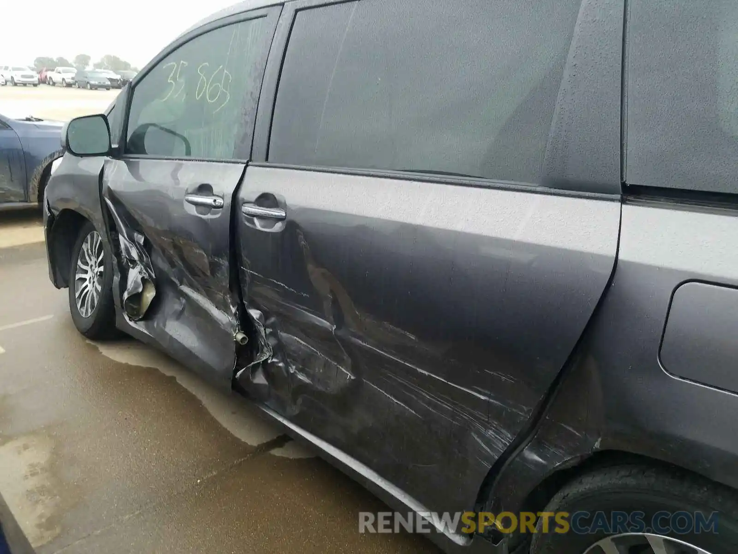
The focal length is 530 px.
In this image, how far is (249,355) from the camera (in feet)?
7.31

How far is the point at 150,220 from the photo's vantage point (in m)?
2.54

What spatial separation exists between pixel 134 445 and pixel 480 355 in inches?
74.0

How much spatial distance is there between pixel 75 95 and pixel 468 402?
35.3 metres

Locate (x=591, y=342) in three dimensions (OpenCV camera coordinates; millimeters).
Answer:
(511, 150, 1226)

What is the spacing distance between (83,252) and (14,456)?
4.47ft

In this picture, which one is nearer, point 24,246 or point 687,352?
point 687,352

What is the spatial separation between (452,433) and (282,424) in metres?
0.84

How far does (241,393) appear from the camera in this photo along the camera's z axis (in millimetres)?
2309

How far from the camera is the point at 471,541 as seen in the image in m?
1.58

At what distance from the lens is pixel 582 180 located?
1.27 metres

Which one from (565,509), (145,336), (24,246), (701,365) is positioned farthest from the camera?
(24,246)

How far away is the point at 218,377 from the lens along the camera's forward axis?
7.74ft

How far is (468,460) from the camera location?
152 centimetres

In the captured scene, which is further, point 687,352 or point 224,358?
point 224,358

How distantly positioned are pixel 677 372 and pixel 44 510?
2.29m

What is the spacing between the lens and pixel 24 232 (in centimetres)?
616

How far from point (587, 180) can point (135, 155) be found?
2344 millimetres

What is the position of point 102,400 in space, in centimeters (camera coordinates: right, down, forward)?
(-144, 66, 288)

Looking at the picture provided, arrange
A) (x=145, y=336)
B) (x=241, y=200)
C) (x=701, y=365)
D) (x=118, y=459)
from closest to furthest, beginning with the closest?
(x=701, y=365)
(x=241, y=200)
(x=118, y=459)
(x=145, y=336)

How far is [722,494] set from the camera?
111cm

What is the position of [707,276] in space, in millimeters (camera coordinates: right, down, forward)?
(673, 0, 1061)

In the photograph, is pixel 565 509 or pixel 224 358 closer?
pixel 565 509
